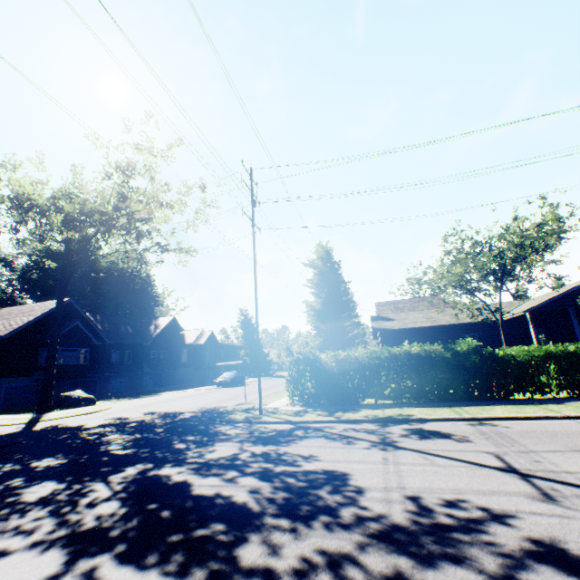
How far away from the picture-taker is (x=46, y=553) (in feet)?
11.8

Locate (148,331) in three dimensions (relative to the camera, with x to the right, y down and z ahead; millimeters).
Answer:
(-20159, 5861, 41219)

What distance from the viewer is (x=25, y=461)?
7754 millimetres

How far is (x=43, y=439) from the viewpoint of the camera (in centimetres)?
1058

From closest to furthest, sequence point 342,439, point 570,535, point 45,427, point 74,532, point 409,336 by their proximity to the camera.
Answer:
point 570,535 < point 74,532 < point 342,439 < point 45,427 < point 409,336

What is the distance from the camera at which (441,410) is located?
33.5 feet

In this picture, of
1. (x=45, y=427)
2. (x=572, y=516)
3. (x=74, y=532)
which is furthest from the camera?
(x=45, y=427)

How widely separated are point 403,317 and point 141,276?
46.3 meters

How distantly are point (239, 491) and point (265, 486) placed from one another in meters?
0.45

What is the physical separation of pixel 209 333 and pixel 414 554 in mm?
42962

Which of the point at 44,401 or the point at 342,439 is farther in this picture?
the point at 44,401

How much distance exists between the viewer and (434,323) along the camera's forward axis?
2578 centimetres

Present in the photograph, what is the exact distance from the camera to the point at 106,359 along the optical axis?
33.8 meters

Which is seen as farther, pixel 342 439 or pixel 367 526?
pixel 342 439

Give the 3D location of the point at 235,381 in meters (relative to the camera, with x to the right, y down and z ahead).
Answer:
(-6.20, 10.30, 32.78)

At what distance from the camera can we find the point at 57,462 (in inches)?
294

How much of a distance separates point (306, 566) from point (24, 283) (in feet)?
227

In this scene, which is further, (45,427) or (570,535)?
(45,427)

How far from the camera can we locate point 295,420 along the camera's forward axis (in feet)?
34.2

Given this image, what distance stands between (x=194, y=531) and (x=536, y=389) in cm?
1341

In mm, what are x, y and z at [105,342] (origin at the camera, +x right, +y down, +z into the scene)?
(-21642, 6115, 34031)

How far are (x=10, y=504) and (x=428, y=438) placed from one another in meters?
8.76

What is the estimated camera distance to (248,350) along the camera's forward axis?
60.2 meters
